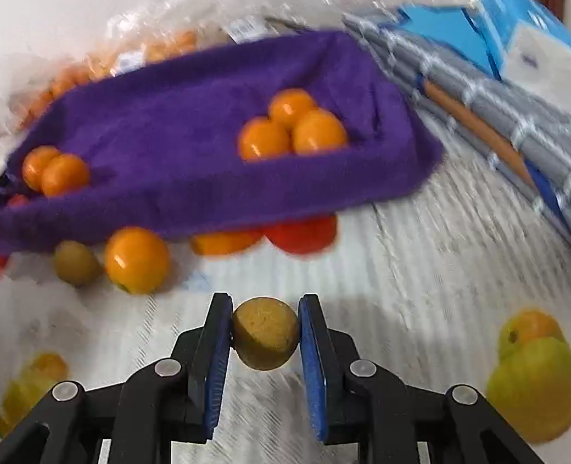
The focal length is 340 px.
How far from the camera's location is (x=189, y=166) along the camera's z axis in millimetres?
226

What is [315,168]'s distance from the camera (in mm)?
164

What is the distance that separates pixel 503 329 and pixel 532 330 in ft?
0.054

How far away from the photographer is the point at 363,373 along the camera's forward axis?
0.079 meters

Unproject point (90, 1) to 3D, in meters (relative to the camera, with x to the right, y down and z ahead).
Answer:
(-0.294, -0.353, 0.364)

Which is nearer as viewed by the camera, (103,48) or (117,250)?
(117,250)

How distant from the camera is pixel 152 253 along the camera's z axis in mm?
156

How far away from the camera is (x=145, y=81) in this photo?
31.2 cm

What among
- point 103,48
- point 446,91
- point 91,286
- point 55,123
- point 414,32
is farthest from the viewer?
point 103,48

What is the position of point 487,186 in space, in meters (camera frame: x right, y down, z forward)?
(0.125, -0.026, 0.180)

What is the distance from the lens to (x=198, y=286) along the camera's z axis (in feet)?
0.551

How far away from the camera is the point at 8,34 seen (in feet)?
1.192

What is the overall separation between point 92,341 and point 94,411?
0.349 feet

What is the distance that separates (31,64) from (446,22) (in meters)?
0.511

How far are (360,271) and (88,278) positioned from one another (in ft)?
0.498

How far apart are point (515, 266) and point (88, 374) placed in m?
0.223

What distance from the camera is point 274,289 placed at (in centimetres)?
16.1

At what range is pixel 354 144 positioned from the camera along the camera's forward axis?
0.680ft

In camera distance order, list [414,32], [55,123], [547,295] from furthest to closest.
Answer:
[55,123], [414,32], [547,295]

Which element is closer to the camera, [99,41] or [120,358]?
[120,358]

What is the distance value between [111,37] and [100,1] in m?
0.079

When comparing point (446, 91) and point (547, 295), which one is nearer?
point (547, 295)

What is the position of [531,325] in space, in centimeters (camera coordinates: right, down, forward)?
(11.6, 4.5, 12.3)
